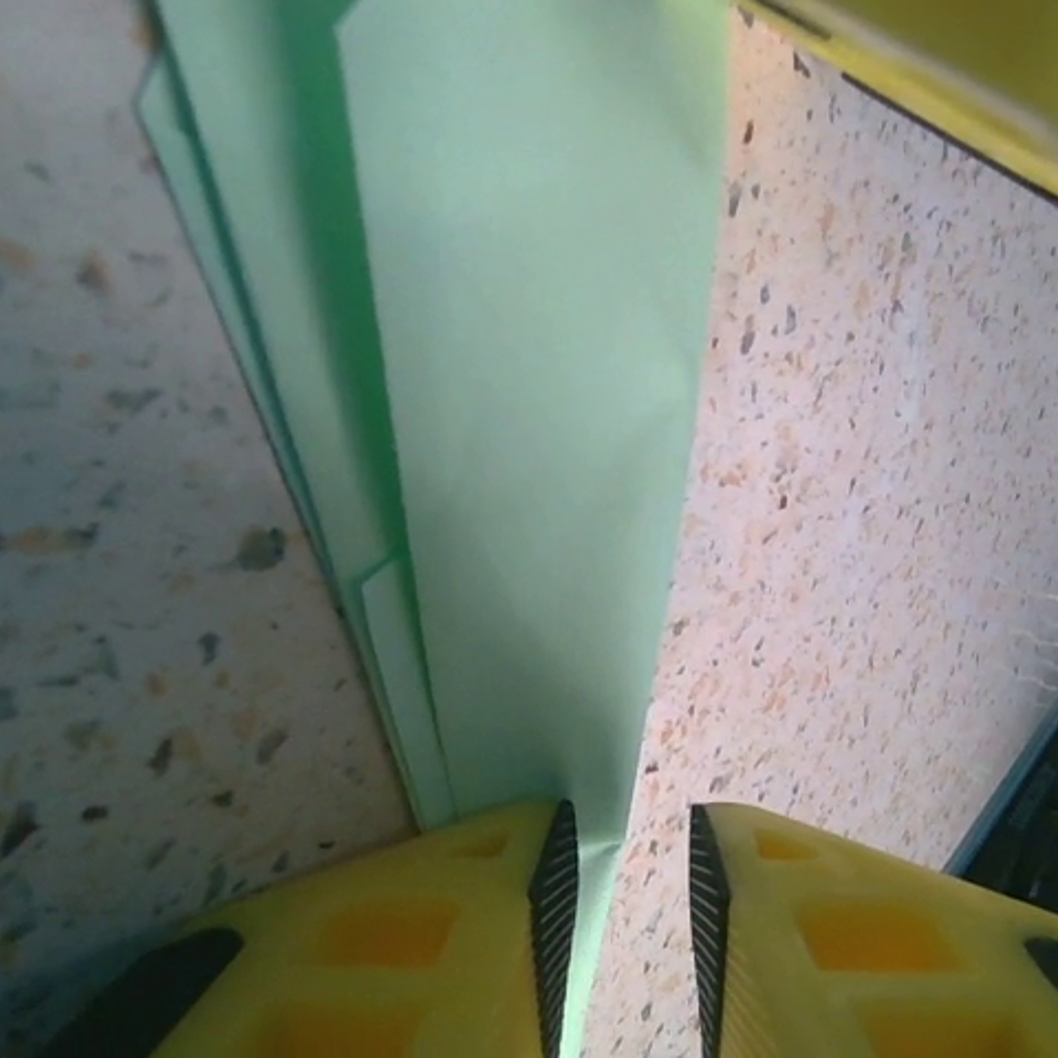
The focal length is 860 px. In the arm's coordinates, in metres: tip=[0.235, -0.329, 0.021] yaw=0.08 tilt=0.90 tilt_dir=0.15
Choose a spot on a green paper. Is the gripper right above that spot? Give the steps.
Green paper: at (538, 137)
Spot straight below the gripper: (567, 805)
Error right in the image ~ 0.000 m
Error up in the image ~ 0.070 m
Image right, in the arm's axes = (cos(yaw), sin(yaw)) = (cos(0.08), sin(0.08)) = (0.997, 0.080)
Image up, in the arm's axes = (-sin(yaw), cos(yaw)) = (-0.080, 0.997)
Move = error right * image right + error up * image up = 0.000 * (0.997, 0.080) + 0.070 * (-0.080, 0.997) = (-0.006, 0.070) m
New position = tip + move = (0.235, -0.329) + (-0.006, 0.070) = (0.229, -0.259) m
Length of the move = sqrt((-0.006)**2 + 0.070**2) = 0.070 m
Lined up (within 0.02 m)? 0.070 >= 0.02, so no
